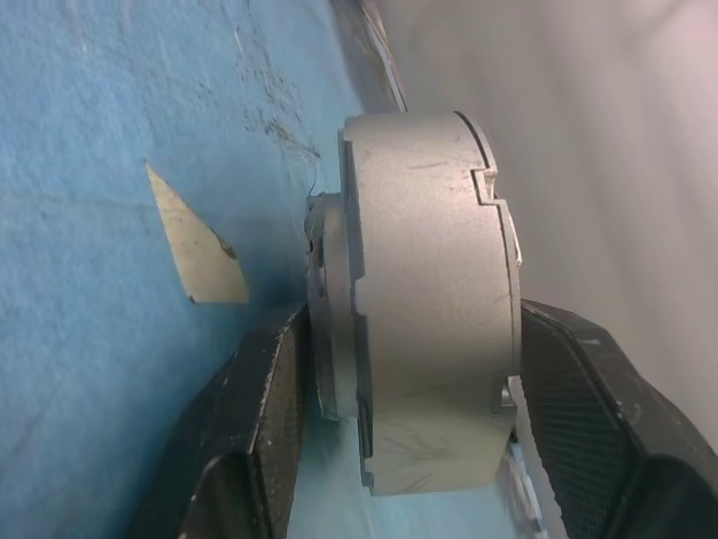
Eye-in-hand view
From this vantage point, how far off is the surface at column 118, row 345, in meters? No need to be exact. approximately 0.08 meters
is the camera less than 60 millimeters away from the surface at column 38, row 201 no
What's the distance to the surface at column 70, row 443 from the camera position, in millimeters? approximately 64 millimeters
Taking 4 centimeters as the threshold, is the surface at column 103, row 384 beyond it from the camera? yes
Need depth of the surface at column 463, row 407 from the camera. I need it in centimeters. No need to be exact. approximately 9 centimeters
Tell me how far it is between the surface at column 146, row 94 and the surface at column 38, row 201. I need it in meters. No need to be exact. approximately 0.06 meters
